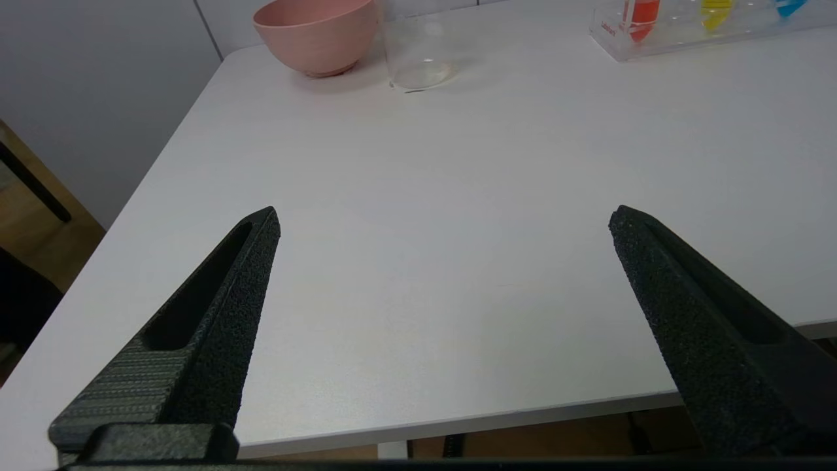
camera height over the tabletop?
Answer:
218 millimetres.
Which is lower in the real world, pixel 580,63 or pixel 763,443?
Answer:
Pixel 580,63.
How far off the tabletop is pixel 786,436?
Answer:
145 millimetres.
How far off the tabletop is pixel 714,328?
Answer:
142 millimetres.
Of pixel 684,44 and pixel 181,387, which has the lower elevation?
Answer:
Pixel 684,44.
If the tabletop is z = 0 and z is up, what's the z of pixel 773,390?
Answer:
147 millimetres.
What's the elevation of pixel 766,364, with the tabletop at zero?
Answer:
146 millimetres.
